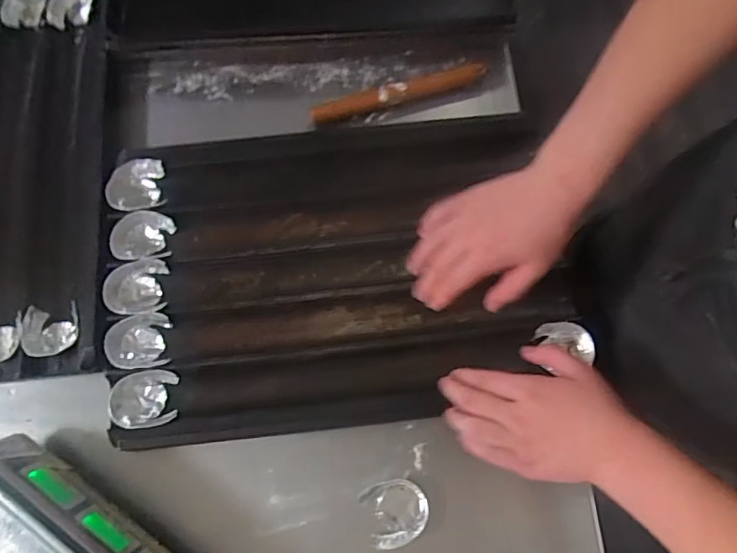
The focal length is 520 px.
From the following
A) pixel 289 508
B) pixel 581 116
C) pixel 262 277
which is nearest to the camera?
pixel 581 116

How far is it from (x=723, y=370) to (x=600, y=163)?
20.9cm

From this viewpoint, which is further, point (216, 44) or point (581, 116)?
point (216, 44)

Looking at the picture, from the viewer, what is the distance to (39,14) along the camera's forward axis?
0.832 meters

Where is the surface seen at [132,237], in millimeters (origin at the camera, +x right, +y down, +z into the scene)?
(-312, -50, 706)

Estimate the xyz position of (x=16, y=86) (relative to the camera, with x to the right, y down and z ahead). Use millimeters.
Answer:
(-533, -285, 828)

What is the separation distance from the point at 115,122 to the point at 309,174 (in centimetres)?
33.6

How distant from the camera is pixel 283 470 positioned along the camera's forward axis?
63.8 cm

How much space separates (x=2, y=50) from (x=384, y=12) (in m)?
1.535

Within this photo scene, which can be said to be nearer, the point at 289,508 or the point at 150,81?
the point at 289,508

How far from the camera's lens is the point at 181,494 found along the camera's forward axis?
63.3cm

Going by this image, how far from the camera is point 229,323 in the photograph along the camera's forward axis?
2.247 ft

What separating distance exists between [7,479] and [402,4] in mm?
2026

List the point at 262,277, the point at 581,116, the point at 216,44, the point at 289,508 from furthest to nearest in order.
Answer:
1. the point at 216,44
2. the point at 262,277
3. the point at 289,508
4. the point at 581,116

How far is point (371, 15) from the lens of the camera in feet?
6.582

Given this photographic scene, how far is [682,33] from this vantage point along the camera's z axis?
406mm

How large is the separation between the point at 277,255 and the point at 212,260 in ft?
0.277

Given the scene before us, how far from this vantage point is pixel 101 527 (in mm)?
569

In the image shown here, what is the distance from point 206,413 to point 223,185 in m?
0.304

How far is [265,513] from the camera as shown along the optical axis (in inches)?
24.71

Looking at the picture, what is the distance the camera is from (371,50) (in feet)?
2.708

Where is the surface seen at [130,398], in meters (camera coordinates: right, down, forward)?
(-0.293, 0.152, 0.649)

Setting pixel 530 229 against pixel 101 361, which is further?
pixel 101 361
